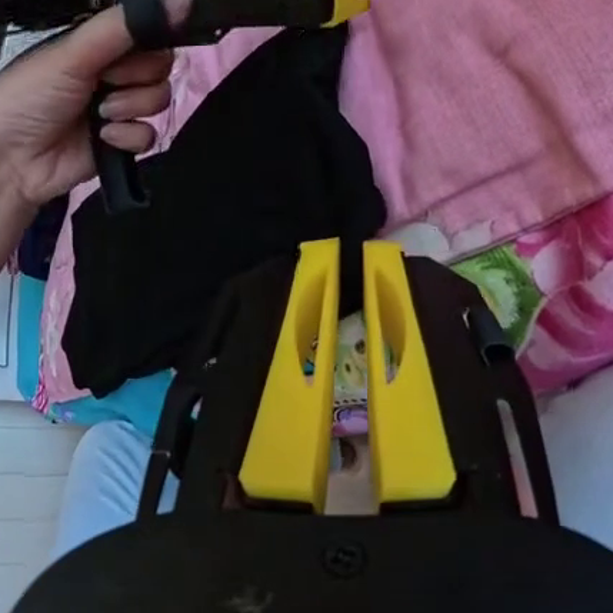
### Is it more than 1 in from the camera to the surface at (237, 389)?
Yes.

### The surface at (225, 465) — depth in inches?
2.6 in.

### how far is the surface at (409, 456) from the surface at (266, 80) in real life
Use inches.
8.5 in.

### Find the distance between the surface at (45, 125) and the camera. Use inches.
5.7 in.

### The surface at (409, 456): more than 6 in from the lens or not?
No.

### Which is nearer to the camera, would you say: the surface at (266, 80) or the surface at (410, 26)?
The surface at (410, 26).

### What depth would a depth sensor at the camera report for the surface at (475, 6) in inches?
4.9 in.

